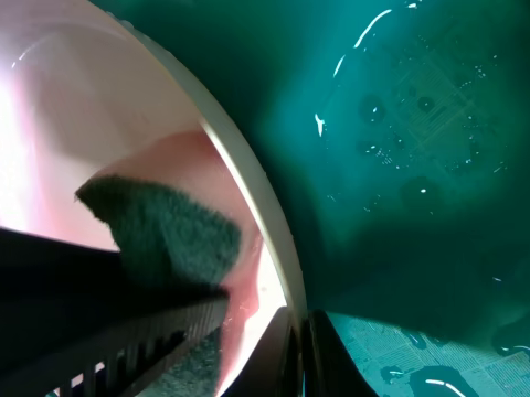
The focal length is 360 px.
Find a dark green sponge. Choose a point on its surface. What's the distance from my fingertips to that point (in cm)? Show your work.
Where the fingertips would meet: pixel (298, 328), depth ≈ 9.5 cm
Dark green sponge: pixel (176, 238), depth ≈ 9.5 cm
Ahead = object depth - fingertip depth = 9.5 - 9.5 = 0.0 cm
Right of the fingertips ≈ -3.2 cm
Down from the fingertips ≈ -2.4 cm
Straight-line distance = √(ahead² + right² + down²) = √(0.0² + (-3.2)² + (-2.4)²) = 4.0 cm
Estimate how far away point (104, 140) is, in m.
0.13
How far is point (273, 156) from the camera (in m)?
0.10
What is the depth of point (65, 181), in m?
0.14
